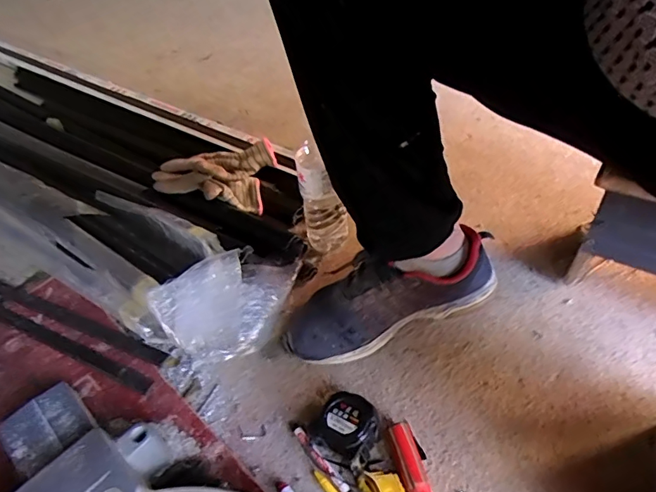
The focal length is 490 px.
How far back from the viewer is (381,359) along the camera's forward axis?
0.611m

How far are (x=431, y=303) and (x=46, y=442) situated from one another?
1.489 ft

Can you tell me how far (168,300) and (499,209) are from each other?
516 mm

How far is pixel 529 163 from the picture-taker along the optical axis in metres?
0.847

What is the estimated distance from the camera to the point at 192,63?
4.002ft

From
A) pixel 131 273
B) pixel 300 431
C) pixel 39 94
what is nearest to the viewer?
pixel 300 431

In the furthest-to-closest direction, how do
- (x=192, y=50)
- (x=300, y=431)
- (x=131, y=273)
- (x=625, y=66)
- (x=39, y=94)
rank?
(x=192, y=50), (x=39, y=94), (x=131, y=273), (x=300, y=431), (x=625, y=66)

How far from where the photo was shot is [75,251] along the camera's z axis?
26.03 inches

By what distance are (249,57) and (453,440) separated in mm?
993

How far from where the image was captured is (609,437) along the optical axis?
521 millimetres

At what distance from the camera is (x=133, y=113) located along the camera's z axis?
1.018 m

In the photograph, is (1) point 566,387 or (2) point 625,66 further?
(1) point 566,387

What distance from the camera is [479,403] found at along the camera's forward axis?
1.842 feet

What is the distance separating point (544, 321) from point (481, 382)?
0.124 m

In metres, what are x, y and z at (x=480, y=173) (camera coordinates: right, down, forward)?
(0.253, -0.121, 0.844)

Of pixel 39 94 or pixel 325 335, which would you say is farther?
pixel 39 94

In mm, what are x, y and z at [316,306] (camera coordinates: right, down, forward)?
(-15, 78, 629)

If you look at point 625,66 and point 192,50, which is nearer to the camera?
point 625,66

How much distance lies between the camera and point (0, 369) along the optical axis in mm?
599

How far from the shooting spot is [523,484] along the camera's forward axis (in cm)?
49.7

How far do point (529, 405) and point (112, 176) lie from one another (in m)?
0.692

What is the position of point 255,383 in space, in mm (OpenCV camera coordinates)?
(-90, 170, 598)

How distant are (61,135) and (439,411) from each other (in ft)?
2.857
